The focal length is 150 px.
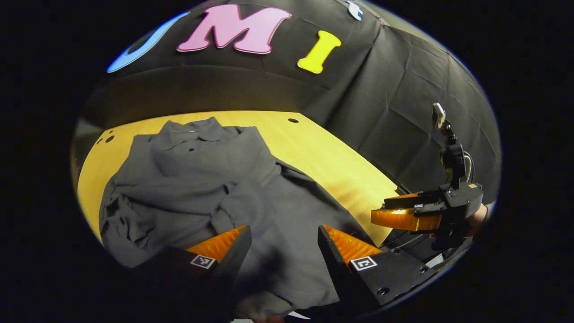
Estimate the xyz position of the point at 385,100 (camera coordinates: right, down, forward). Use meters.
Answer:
(0.515, -0.384, 0.548)

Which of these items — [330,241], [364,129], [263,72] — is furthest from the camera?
[364,129]

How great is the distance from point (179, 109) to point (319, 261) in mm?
711

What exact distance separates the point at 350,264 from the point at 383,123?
2.547ft

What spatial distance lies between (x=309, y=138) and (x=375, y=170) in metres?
0.303

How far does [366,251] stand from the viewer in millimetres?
77

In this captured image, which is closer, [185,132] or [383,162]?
[185,132]

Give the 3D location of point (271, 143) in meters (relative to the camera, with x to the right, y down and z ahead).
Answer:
(-0.048, -0.077, 0.440)

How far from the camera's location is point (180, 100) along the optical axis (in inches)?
15.92

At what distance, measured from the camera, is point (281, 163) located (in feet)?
1.131

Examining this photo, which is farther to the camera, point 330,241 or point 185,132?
point 185,132

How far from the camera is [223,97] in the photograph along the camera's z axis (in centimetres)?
50.0

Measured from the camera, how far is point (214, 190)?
19.8 cm

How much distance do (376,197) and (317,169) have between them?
214 mm

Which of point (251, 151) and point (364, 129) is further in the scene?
point (364, 129)

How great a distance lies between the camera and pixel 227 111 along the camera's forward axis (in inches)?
22.42

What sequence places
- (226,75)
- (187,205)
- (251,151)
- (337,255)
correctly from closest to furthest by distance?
(337,255) < (187,205) < (251,151) < (226,75)

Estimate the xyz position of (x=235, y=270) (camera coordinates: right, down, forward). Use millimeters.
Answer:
(-38, 89, 74)

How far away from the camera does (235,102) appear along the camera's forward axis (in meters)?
0.555

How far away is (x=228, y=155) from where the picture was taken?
0.299 metres

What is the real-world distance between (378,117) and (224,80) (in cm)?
74.5

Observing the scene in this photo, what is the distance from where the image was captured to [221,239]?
0.099 m

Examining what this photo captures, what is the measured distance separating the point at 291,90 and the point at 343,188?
0.574 meters
